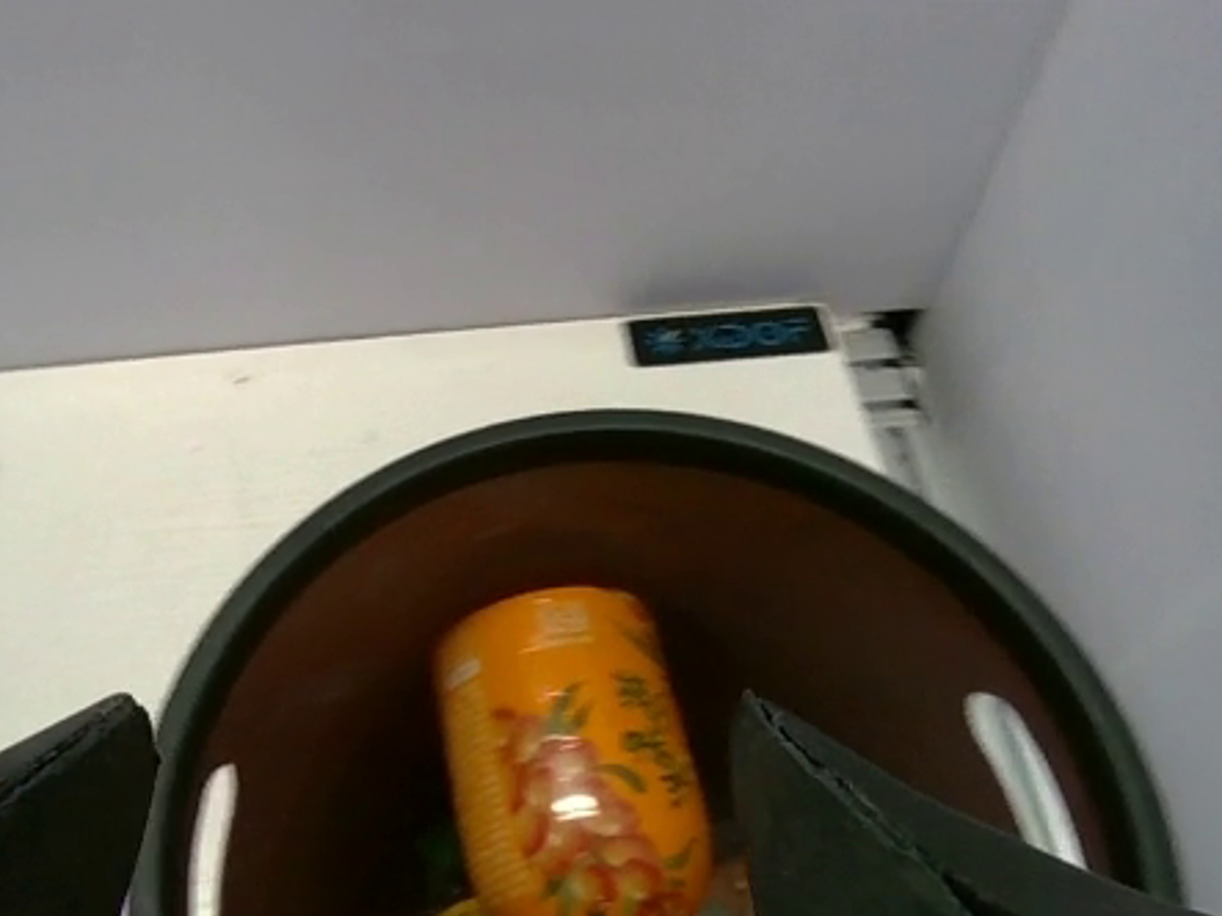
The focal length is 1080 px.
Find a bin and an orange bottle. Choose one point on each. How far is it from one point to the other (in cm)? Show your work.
Bin: pixel (795, 575), depth ≈ 26.7 cm
Orange bottle: pixel (580, 809), depth ≈ 25.2 cm
Difference across the image ≈ 7.7 cm
Depth difference = 26.7 − 25.2 = 1.5 cm
Distance = √(difference across the image² + depth difference²) = √(7.7² + 1.5²) = 7.8 cm
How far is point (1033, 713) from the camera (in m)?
0.226
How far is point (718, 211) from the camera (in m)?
0.537
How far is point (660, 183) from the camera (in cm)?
51.9
